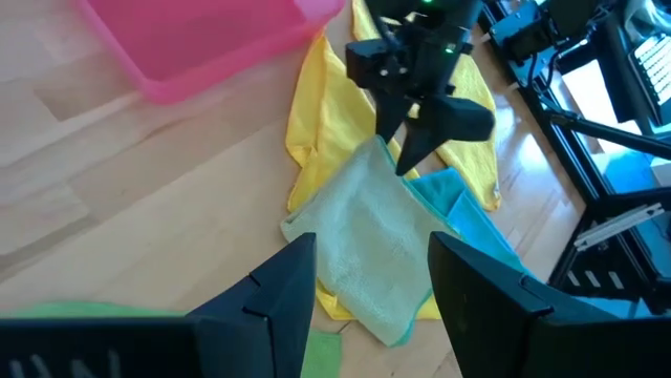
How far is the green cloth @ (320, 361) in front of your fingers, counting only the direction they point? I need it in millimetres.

Approximately 184 millimetres

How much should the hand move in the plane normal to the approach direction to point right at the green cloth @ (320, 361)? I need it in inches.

1.2 inches to the left / 9.5 inches down

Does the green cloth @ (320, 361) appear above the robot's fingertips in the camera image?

No

